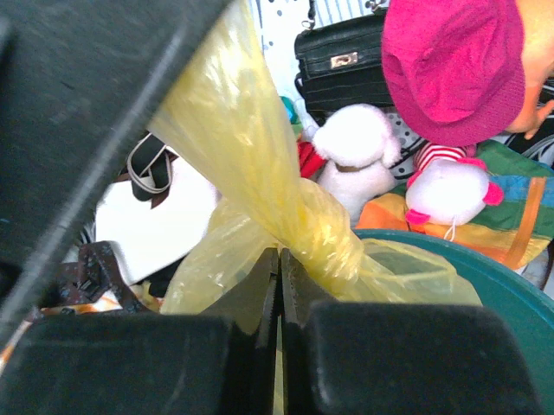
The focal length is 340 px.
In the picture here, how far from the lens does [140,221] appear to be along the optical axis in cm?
62.0

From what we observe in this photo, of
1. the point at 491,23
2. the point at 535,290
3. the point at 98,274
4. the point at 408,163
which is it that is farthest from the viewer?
the point at 408,163

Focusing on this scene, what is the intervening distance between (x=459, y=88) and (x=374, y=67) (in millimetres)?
136

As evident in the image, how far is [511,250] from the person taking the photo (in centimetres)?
47.6

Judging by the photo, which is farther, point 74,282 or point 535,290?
point 74,282

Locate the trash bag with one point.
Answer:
(260, 173)

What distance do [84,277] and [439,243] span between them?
565 mm

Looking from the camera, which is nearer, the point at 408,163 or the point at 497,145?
the point at 497,145

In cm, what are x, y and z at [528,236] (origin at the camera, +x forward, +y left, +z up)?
(48.0, -36.1, -3.5)

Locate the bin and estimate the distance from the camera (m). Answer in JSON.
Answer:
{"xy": [502, 303], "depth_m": 0.227}

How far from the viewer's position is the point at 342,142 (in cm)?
55.2

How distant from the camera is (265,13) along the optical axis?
0.61 metres

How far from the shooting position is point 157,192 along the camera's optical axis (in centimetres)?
61.5

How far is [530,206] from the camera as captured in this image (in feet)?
1.65

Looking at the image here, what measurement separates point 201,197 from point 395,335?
53.1 cm

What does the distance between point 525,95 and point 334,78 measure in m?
0.28

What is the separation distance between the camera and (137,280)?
0.58 meters

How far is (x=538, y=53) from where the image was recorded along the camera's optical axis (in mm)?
412

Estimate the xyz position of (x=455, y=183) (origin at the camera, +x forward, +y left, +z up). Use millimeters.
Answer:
(512, -271, 44)
